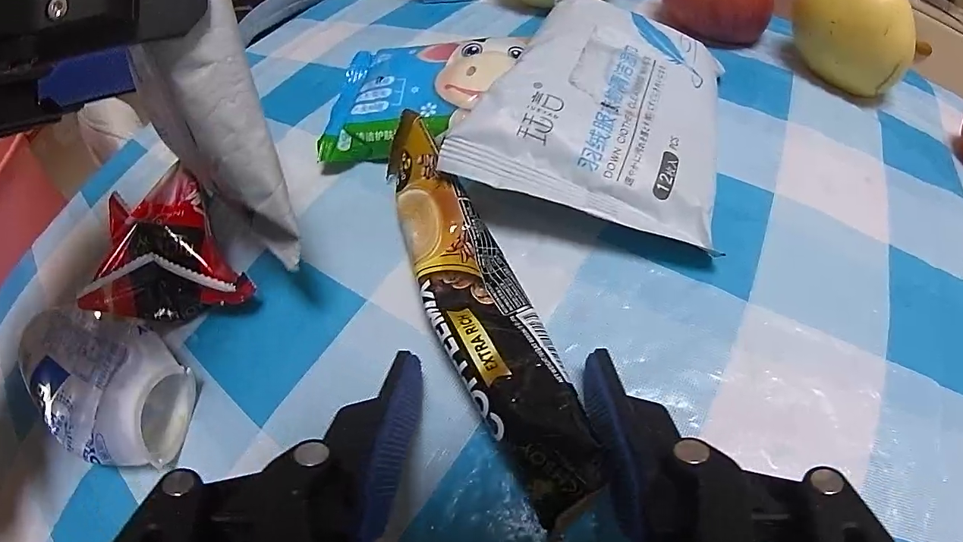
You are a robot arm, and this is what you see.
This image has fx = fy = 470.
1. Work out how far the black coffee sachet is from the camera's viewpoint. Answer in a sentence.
The z-distance from the camera to the black coffee sachet is 12.9 centimetres.
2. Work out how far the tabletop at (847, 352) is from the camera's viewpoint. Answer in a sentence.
The z-distance from the camera to the tabletop is 11.9 centimetres.
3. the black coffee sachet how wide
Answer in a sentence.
The breadth of the black coffee sachet is about 2.8 centimetres.
